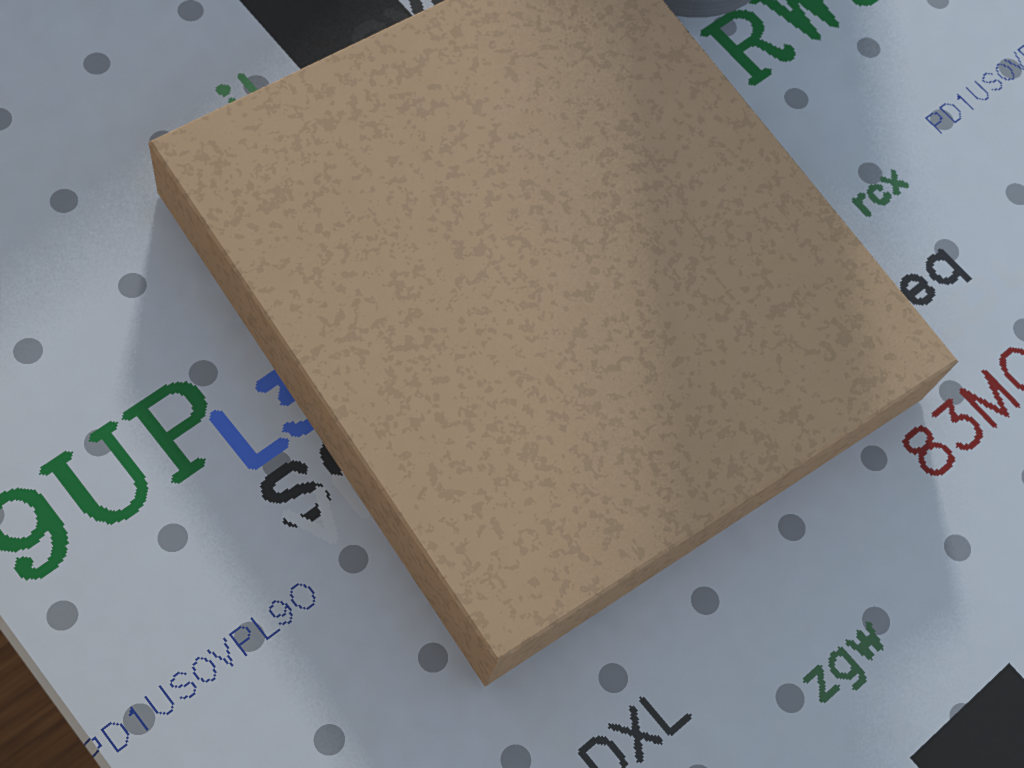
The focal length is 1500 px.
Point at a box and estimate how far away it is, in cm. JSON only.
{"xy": [543, 298], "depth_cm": 40.2}
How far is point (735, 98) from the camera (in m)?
0.435
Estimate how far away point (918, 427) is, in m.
0.432
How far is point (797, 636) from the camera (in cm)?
40.3
